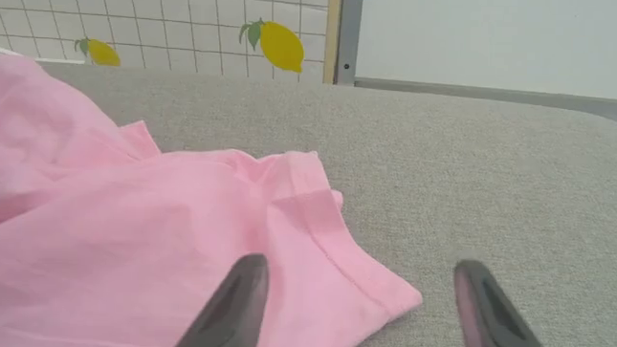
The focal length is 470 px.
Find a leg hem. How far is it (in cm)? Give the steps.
Position in the image: (353, 263)
Edges: (290, 164), (402, 314)
Apparent size = √((402 − 290)² + (314 − 164)²) = 187 px
Actual size ≈ 9.5 cm
Depth = focal length × actual size / apparent size = 470 × 9.5 / 187 = 23.9 cm
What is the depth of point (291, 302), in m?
0.205
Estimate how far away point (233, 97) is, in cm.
38.6
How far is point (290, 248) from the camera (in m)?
0.225
